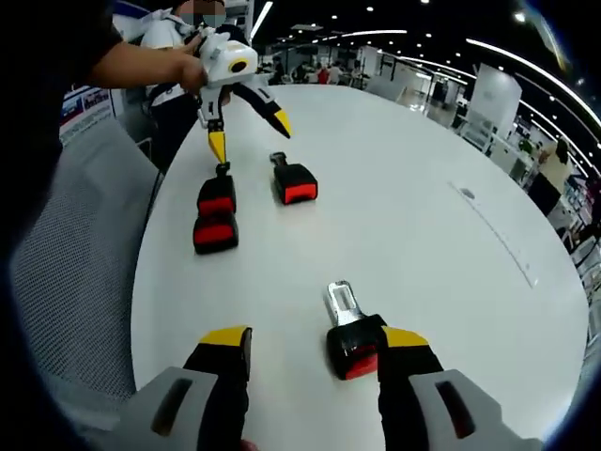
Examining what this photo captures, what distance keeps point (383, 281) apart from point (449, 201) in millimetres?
245

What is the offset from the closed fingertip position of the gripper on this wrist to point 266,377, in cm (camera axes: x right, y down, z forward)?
(-3.8, 5.9, 0.7)

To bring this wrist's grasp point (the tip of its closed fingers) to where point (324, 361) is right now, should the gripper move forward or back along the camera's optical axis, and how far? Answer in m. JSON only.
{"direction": "forward", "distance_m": 0.019}

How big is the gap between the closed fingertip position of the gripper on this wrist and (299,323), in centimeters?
4.8

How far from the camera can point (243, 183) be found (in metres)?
0.30

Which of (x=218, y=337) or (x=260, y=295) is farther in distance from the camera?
(x=260, y=295)

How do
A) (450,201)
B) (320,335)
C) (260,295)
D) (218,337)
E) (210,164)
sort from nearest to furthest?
1. (218,337)
2. (320,335)
3. (260,295)
4. (450,201)
5. (210,164)

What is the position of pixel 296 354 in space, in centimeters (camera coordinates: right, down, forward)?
(-0.9, 10.4, 14.8)

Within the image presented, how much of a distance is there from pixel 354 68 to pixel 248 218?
20.295ft

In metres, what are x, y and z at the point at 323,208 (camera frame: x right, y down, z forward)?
(0.022, -0.034, 0.269)

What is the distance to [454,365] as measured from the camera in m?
0.13

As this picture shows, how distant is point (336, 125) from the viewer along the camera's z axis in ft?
1.70

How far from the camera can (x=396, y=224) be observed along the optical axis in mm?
256

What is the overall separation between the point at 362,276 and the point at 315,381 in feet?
0.38

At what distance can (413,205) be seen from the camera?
287mm

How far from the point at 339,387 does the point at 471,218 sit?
36.0cm

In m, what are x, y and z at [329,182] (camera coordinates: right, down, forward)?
(0.035, -0.081, 0.311)

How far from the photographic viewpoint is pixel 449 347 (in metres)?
0.14

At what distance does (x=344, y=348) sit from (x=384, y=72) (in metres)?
6.54

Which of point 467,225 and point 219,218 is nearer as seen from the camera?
point 219,218

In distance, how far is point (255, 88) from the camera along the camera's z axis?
0.816 feet

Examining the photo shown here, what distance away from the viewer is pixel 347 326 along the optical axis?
0.468 ft

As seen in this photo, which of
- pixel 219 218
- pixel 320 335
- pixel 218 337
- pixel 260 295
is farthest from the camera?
pixel 219 218

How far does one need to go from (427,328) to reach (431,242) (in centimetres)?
12.3

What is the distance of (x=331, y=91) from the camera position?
105.0cm

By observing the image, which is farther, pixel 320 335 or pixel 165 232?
pixel 165 232

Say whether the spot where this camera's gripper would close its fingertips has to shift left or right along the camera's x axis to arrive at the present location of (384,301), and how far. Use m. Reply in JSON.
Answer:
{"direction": "right", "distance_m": 0.074}
